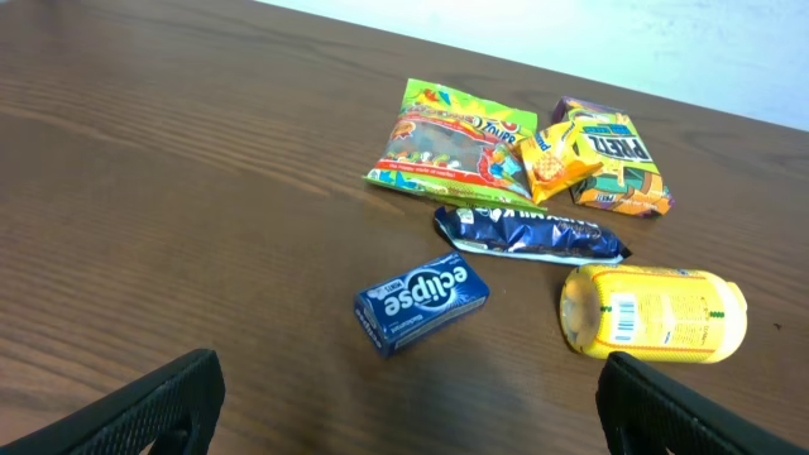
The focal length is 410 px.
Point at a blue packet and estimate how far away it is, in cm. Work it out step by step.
Position in the image: (507, 233)
Endpoints: (437, 224), (624, 247)
Apparent size = sqrt((624 - 437)^2 + (247 - 224)^2) = 188 px
True size ≈ 14.3 cm
Depth = focal length * true size / apparent size = 410 * 14.3 / 188 = 31.2 cm
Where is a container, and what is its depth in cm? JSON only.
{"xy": [664, 315], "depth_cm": 22.8}
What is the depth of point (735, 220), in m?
0.39
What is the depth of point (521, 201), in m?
0.33
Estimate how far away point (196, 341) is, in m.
0.23
